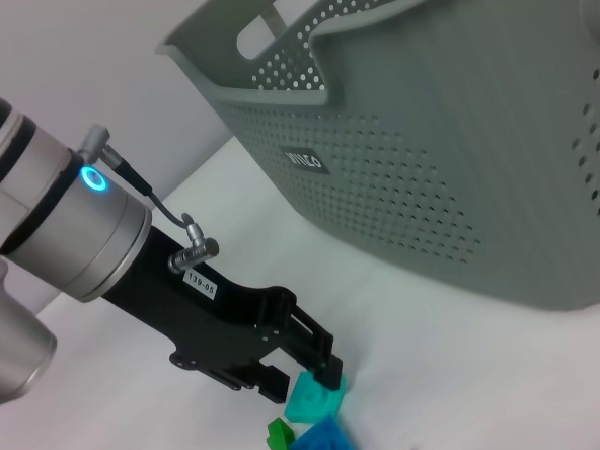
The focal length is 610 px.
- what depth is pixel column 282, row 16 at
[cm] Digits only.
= 85.5
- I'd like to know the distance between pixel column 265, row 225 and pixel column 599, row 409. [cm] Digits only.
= 37.3
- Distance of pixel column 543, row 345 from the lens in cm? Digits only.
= 32.4
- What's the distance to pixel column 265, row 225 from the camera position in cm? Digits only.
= 60.3
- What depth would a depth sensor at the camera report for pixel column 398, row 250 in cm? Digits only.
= 40.2
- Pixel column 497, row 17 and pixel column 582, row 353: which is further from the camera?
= pixel column 582, row 353
